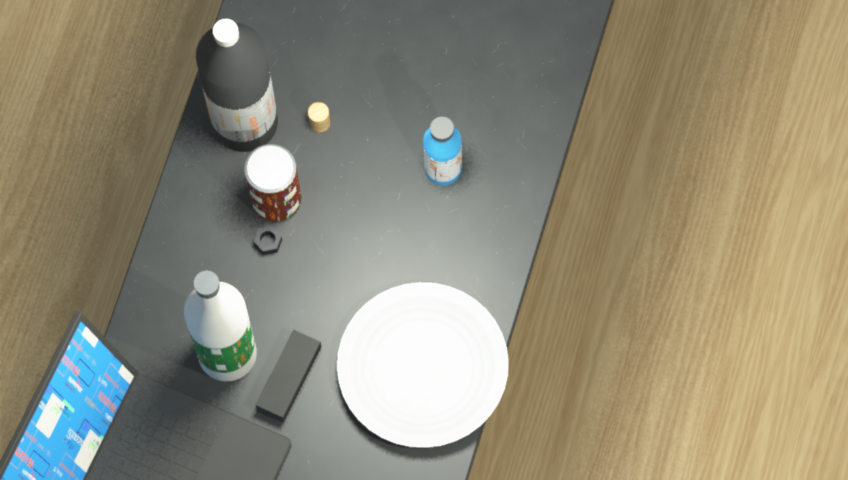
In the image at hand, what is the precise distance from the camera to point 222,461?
3.569 m

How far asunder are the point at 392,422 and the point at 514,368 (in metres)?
0.811

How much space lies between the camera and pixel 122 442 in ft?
11.739

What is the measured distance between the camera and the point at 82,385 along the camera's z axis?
3.485 meters

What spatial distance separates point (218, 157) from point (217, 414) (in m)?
0.355

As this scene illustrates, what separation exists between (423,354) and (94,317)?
946 millimetres

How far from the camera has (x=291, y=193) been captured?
360.8cm

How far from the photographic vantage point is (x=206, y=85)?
3.526 meters

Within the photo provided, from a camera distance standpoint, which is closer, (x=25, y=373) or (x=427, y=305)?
(x=427, y=305)

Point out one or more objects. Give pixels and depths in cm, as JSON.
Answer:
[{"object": "block", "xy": [288, 375], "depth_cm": 359.1}, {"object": "nut", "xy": [263, 233], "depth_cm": 366.5}]

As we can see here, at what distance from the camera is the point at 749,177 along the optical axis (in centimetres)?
446.5

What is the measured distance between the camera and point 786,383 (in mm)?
4356

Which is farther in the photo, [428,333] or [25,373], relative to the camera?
[25,373]

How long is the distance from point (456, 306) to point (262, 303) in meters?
0.253

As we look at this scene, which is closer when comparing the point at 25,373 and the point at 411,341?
the point at 411,341

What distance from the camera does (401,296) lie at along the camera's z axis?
3.629m

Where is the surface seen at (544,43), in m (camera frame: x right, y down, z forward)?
(0.161, -0.263, 3.756)

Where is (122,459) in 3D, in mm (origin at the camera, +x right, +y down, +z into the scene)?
(-384, 280, 3571)
